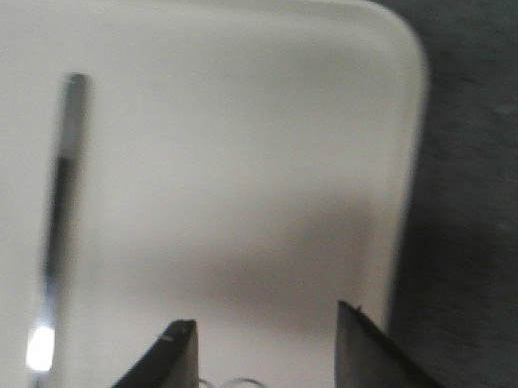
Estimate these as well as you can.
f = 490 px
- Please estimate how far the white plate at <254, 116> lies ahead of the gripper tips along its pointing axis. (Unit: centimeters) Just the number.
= 10.8
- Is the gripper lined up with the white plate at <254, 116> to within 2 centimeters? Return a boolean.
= false
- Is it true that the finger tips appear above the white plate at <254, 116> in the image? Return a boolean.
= false
